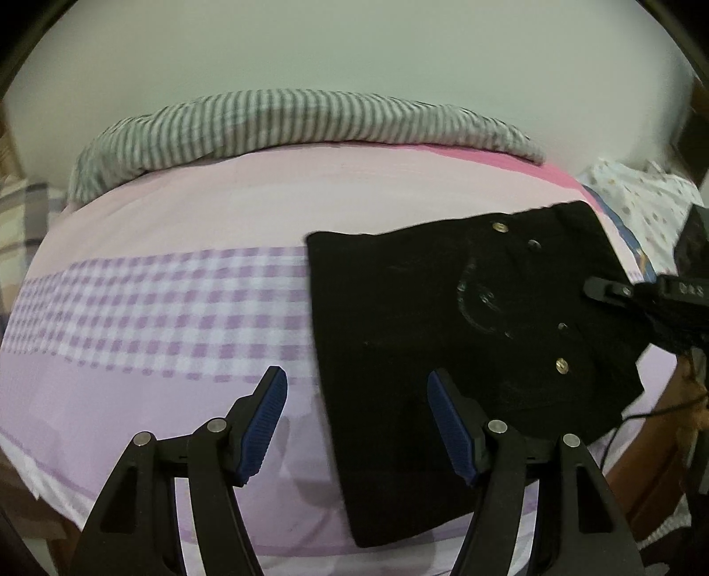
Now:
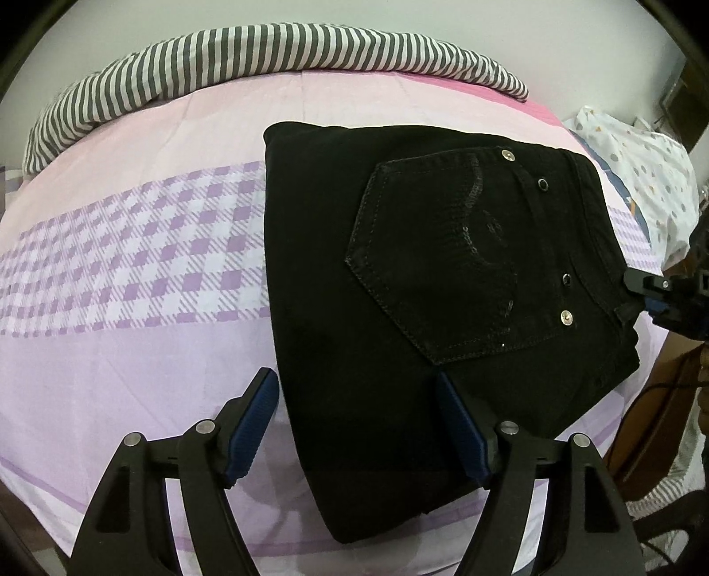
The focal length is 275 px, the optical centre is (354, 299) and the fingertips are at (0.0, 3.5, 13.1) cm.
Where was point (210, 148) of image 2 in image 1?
[263, 224]
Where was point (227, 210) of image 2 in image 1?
[283, 291]
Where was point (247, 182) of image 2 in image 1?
[298, 266]
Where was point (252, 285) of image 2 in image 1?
[306, 360]
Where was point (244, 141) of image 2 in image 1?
[292, 221]
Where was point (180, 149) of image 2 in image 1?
[235, 220]
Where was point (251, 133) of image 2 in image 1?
[299, 214]
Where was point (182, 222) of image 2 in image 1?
[244, 296]
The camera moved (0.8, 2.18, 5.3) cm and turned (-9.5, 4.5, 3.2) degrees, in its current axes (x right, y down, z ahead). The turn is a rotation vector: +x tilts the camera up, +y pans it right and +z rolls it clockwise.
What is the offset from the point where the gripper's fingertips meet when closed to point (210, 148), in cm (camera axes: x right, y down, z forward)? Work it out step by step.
Same point in image 1: (263, 224)
Lens distortion: too large to triangulate
Depth ≈ 19.9 cm
Right of the camera ≈ -13.3 cm
Down from the camera ≈ -13.8 cm
From the fingertips = (right, down, depth) − fingertips = (-13.3, -13.8, 19.9) − (0.0, 3.5, 13.1) = (-13.3, -17.3, 6.8) cm
Would closing now pinch that exact spot? no
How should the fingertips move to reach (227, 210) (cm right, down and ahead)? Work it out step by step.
Same point in image 1: (283, 291)
Lens distortion: too large to triangulate
Depth ≈ 17.1 cm
Right of the camera ≈ -8.9 cm
Down from the camera ≈ -6.2 cm
From the fingertips = (right, down, depth) − fingertips = (-8.9, -6.2, 17.1) − (0.0, 3.5, 13.1) = (-8.9, -9.7, 4.0) cm
Would closing now pinch that exact spot? no
